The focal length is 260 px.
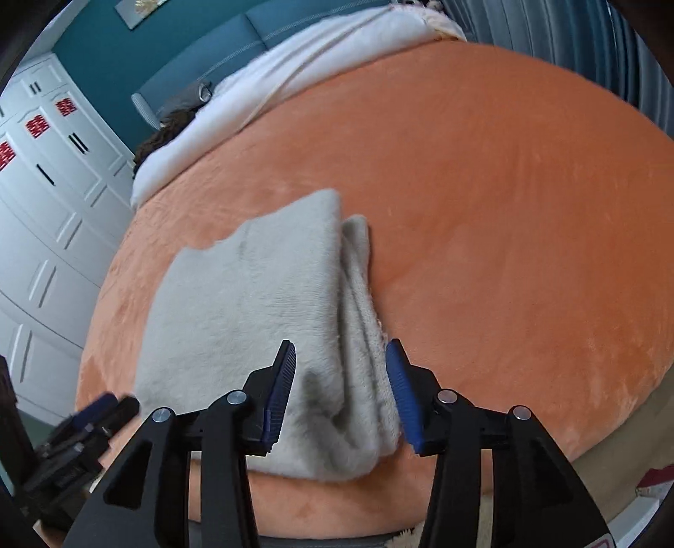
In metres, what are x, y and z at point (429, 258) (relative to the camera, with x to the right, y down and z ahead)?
(0.080, -0.022, 0.219)

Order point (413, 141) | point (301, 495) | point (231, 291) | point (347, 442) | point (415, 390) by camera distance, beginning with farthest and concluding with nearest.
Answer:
point (413, 141)
point (231, 291)
point (301, 495)
point (347, 442)
point (415, 390)

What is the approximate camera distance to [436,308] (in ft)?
0.634

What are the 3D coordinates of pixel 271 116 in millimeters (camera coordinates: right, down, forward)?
(-223, -561, 723)

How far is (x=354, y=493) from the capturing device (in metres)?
0.143

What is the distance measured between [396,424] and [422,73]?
78.1 cm

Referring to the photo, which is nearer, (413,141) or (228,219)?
(413,141)

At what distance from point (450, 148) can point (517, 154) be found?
0.302 feet

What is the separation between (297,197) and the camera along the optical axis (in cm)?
35.4

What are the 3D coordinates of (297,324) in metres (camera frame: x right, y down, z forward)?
(-0.026, 0.026, 0.164)

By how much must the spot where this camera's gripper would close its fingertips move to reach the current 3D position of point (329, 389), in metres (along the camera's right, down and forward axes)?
(-0.006, 0.023, 0.009)

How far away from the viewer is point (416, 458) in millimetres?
142

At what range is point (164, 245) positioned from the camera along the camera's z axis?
0.500 m

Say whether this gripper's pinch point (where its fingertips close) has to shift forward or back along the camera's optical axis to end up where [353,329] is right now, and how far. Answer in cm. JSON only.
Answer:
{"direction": "forward", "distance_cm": 4.1}

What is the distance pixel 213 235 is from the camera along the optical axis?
406mm

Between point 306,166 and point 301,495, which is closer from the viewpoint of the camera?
point 301,495

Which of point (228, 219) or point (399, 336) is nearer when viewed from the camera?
point (399, 336)

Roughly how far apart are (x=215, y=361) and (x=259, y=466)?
0.086 metres

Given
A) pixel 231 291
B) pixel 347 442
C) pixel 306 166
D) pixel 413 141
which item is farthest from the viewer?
pixel 306 166

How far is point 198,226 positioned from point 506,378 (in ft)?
1.762

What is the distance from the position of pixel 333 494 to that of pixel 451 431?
14.9 centimetres

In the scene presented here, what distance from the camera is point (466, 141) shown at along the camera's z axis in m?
0.286

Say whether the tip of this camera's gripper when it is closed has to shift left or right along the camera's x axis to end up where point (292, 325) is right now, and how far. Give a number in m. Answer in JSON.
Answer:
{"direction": "left", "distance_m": 0.031}

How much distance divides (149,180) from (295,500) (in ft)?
3.958

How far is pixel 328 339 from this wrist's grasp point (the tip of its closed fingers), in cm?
2.6

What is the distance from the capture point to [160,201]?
2.514 feet

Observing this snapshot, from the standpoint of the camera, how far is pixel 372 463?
0.405 feet
